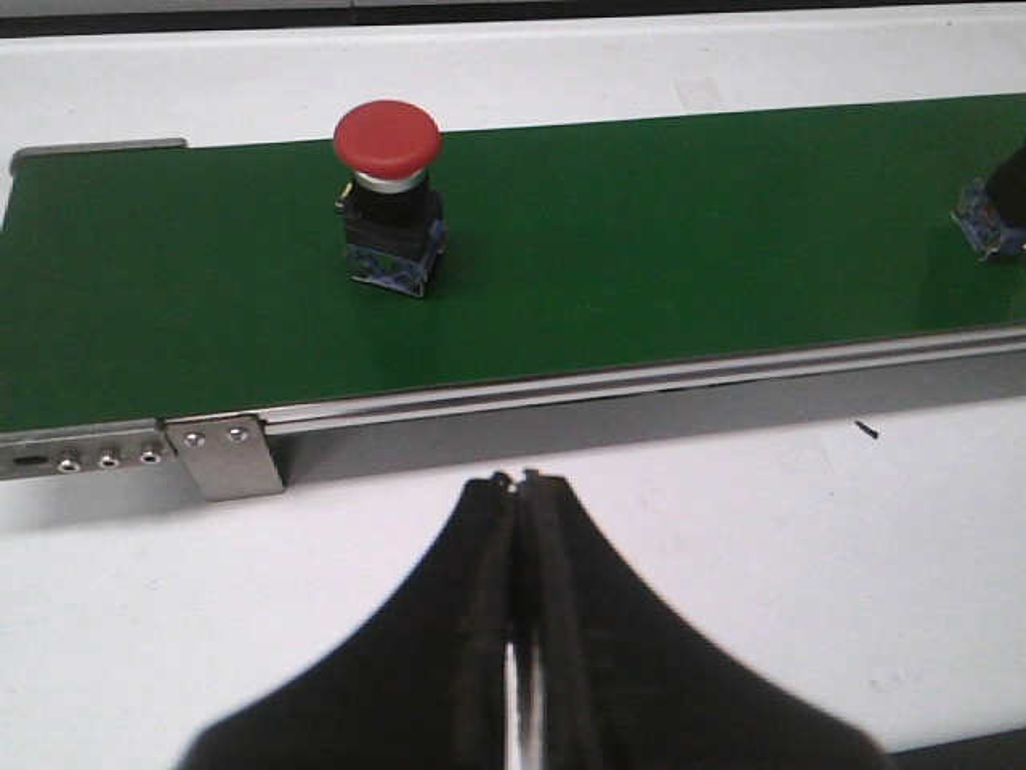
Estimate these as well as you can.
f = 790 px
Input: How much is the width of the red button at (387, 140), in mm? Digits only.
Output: 39
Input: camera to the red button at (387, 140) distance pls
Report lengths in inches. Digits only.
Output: 11.5
